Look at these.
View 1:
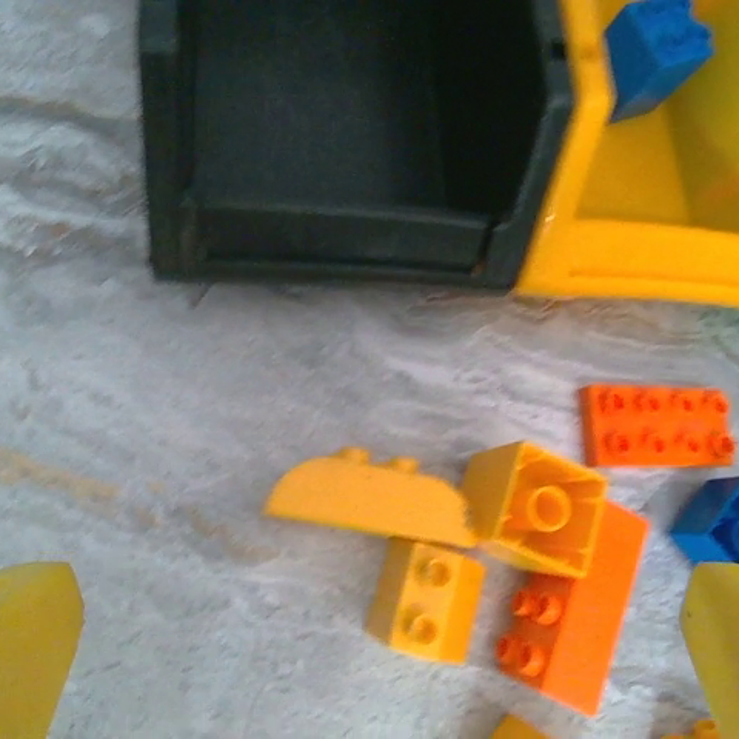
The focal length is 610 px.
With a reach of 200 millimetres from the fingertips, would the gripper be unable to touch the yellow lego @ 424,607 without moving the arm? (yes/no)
No.

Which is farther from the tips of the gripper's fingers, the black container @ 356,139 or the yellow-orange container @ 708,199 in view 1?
The yellow-orange container.

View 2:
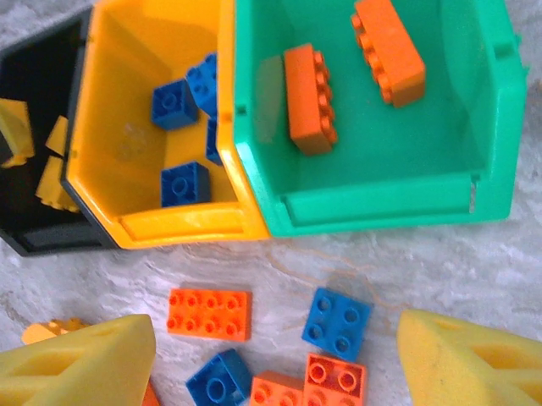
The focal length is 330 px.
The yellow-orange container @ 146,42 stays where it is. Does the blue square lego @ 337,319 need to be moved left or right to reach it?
Left.

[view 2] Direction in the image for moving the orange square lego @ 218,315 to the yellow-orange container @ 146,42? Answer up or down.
Up.

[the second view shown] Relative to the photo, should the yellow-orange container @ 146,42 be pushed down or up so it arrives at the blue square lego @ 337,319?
Down.

